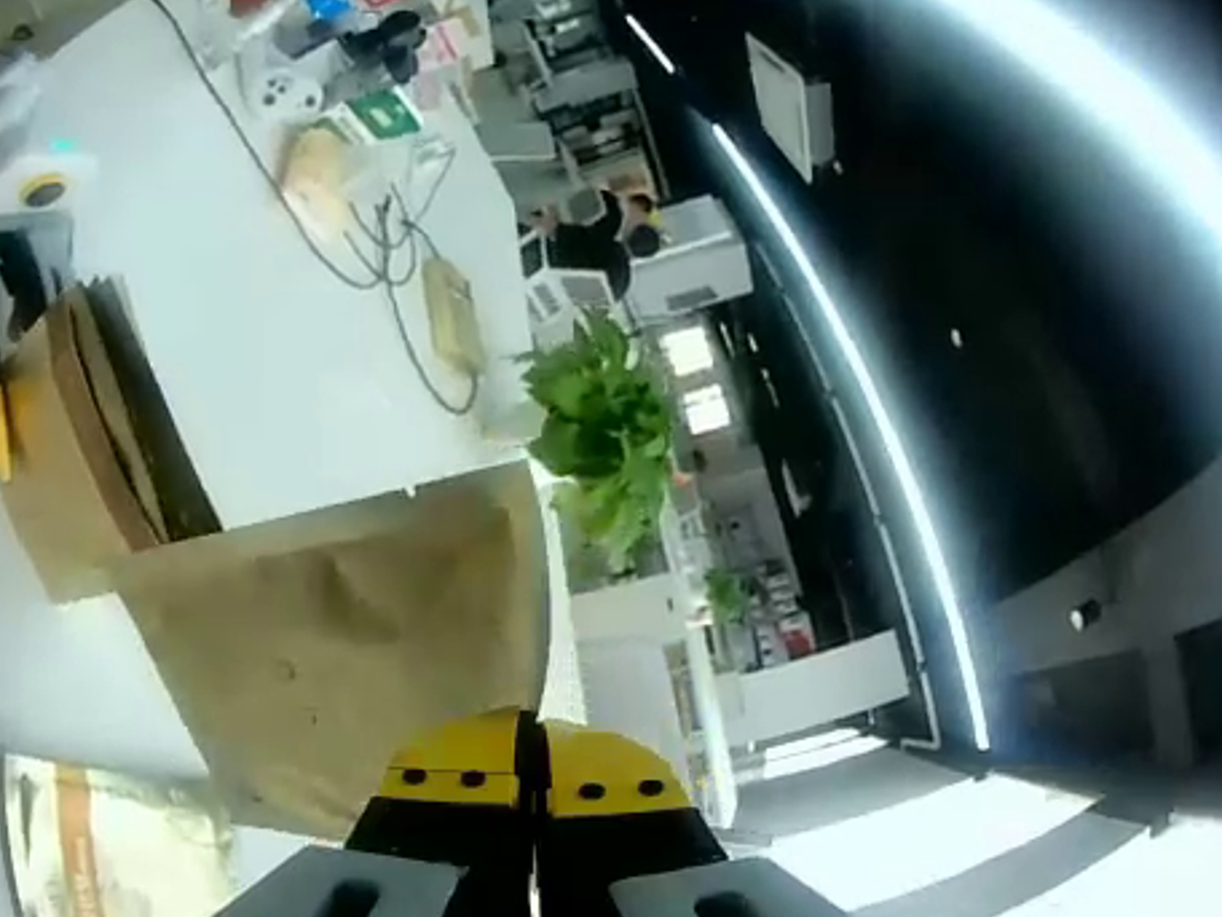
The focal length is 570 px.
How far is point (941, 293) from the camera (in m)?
2.718
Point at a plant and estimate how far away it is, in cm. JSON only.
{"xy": [604, 441], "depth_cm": 83.2}
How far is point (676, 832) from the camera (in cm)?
6.6
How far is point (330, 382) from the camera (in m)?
0.586
